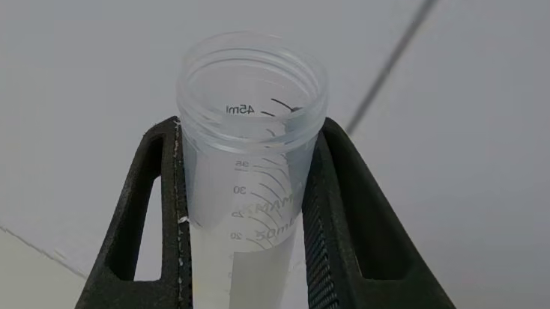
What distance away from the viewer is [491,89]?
1.031ft

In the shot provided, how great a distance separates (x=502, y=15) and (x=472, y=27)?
16 millimetres

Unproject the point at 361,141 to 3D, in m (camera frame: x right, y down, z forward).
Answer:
(0.057, -0.009, 0.344)

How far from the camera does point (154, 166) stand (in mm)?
157

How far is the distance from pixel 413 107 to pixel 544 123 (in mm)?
73

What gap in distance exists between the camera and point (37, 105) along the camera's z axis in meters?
0.389

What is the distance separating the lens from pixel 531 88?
0.310m

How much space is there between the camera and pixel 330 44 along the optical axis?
0.321 metres

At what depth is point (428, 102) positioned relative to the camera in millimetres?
325

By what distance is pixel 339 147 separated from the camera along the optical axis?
0.520 feet

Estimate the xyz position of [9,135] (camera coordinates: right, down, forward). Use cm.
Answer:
(-23.9, -1.8, 40.9)

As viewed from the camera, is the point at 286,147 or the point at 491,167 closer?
the point at 286,147

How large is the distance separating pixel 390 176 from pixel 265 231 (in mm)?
205

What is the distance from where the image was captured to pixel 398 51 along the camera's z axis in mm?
315

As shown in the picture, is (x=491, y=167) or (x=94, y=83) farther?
(x=94, y=83)

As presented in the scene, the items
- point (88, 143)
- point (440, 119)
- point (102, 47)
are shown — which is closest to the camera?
point (440, 119)

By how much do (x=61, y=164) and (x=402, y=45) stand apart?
294 millimetres

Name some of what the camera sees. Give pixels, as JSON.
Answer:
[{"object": "empty clear test tube", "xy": [247, 176]}]
